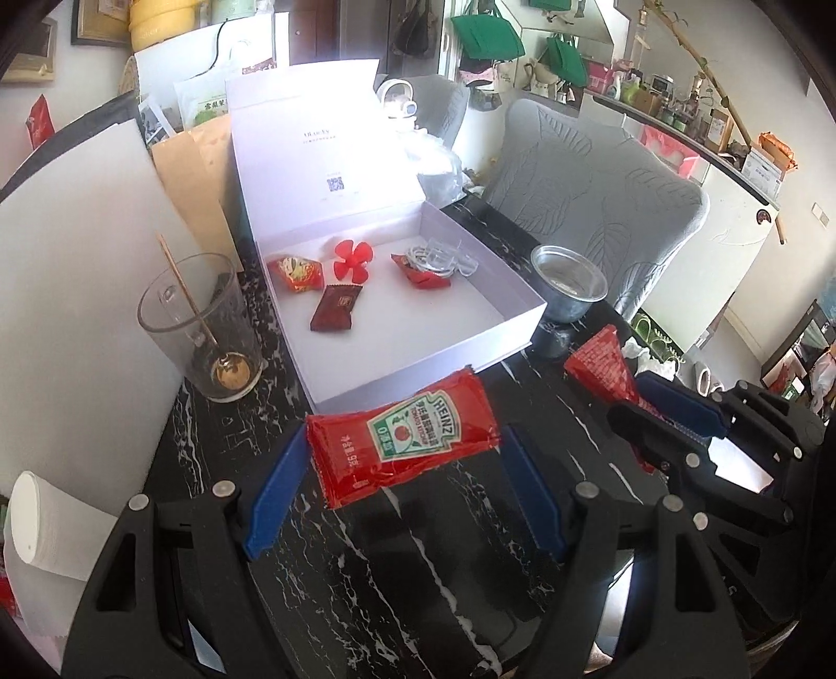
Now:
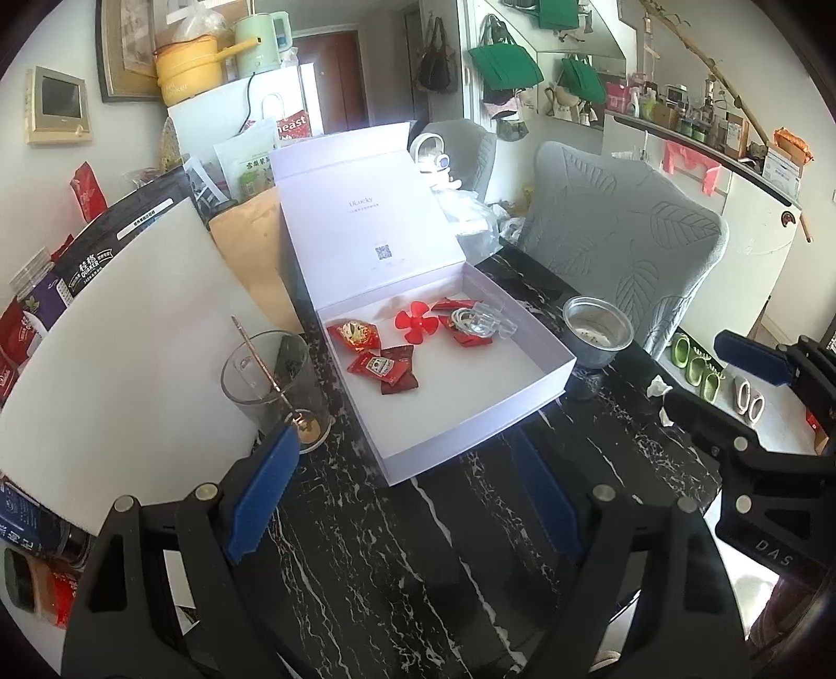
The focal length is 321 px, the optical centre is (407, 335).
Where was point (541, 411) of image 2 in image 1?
[504, 363]
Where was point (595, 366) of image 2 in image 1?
[564, 320]
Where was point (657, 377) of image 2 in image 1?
[631, 339]
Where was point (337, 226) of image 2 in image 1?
[288, 156]
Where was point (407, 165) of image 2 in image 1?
[372, 102]
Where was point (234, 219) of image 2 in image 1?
[179, 142]
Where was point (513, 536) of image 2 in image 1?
[474, 507]
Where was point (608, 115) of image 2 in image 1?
[587, 94]
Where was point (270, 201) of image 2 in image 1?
[221, 129]
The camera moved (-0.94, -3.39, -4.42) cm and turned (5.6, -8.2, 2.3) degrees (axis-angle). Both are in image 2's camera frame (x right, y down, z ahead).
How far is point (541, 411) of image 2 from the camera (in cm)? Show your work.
Same point in image 1: (504, 363)
Lens distortion: too large to triangulate
Depth by eye: about 32.8 cm
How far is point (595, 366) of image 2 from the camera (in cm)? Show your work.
Same point in image 1: (564, 320)
Lens distortion: too large to triangulate
Depth by eye: about 34.9 cm
